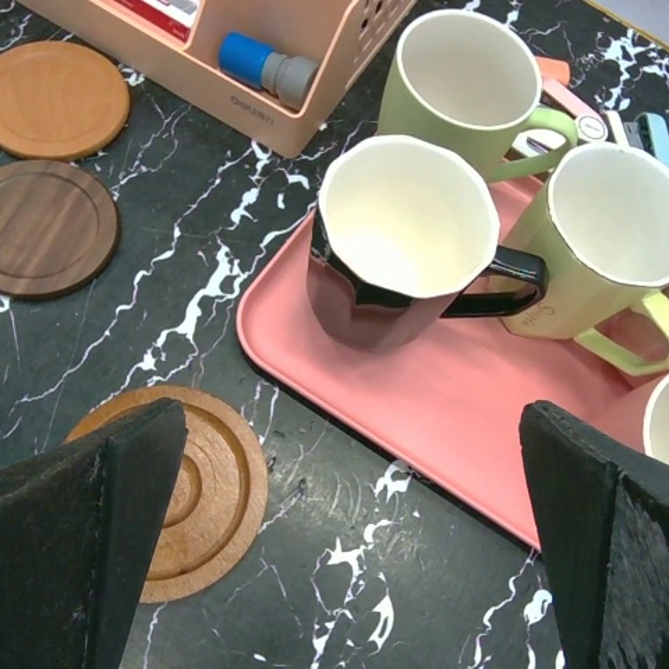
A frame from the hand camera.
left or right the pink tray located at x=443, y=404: right
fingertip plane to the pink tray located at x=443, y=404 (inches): 4.7
